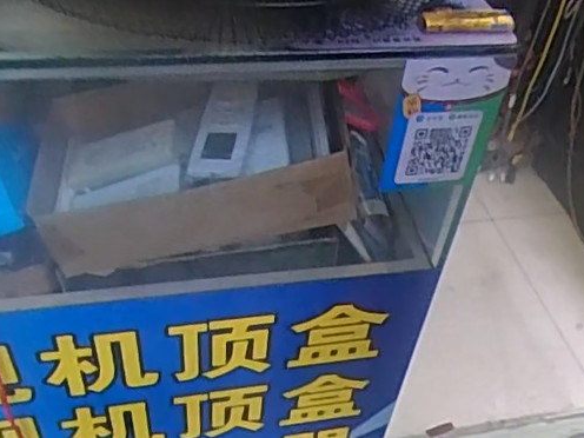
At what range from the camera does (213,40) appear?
20.31 inches

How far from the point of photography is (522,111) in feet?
6.167

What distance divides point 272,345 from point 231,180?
0.922 feet

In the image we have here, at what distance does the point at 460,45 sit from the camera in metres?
0.574

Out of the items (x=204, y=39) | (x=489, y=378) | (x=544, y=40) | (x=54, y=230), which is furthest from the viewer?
(x=544, y=40)

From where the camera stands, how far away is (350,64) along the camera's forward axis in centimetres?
56.1

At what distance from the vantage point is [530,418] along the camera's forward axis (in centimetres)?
136.7

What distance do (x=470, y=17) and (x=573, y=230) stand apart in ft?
4.873

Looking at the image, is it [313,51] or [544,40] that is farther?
[544,40]

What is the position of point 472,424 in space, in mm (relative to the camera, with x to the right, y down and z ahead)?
(366, 416, 1348)

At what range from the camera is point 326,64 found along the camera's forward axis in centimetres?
55.6

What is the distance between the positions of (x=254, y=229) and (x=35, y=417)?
15.26 inches

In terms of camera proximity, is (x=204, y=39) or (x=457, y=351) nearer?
(x=204, y=39)

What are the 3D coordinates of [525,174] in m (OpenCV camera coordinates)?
(0.746, -0.141, 2.124)

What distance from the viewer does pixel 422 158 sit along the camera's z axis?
0.650 m

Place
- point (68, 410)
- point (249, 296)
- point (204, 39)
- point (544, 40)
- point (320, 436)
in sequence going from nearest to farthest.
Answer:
point (204, 39), point (249, 296), point (68, 410), point (320, 436), point (544, 40)

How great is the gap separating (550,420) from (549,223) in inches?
29.36

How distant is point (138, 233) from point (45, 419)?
12.94 inches

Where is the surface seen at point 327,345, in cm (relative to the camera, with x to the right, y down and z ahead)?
(4.6, 16.1, 85.1)

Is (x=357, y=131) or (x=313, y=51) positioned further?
(x=357, y=131)

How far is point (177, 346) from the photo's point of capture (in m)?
0.791

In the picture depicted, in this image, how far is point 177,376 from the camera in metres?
0.836

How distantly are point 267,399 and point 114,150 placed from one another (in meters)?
0.407
